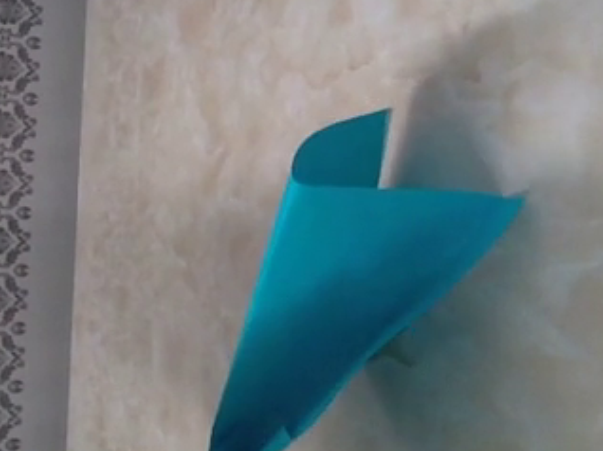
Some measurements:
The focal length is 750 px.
the spot at (x=366, y=177) camera distance = 265 mm.
the spot at (x=461, y=90) depth from viewpoint = 270 mm.
front-most of the spot at (x=363, y=173), the spot at (x=328, y=442) = The spot at (x=363, y=173).
